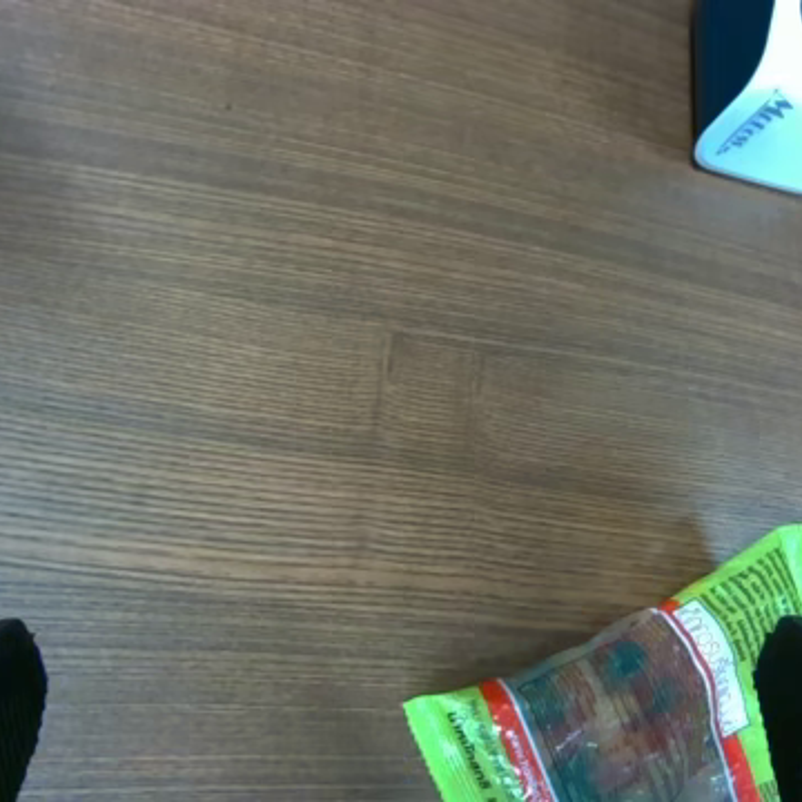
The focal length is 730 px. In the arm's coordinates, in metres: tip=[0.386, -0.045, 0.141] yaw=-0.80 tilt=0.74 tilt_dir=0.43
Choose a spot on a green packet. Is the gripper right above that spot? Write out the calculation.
Green packet: at (629, 722)
Going straight down, the gripper lands at: (264, 608)
Gap right in the picture ≈ 0.117 m
Gap up in the picture ≈ -0.036 m
Picture right, in the arm's axes = (cos(yaw), sin(yaw)) = (cos(-0.80), sin(-0.80)) = (0.697, -0.717)
Picture up, in the arm's axes = (-sin(yaw), cos(yaw)) = (0.717, 0.697)
Move = gap right × picture right + gap up × picture up = 0.117 × (0.697, -0.717) + (-0.036) × (0.717, 0.697) = (0.056, -0.109) m
Target = tip + move = (0.386, -0.045) + (0.056, -0.109) = (0.442, -0.154) m
Distance to move = √(0.056² + (-0.109)²) = 0.123 m
Lined up (within 0.02 m)? 0.123 ≥ 0.02, so no
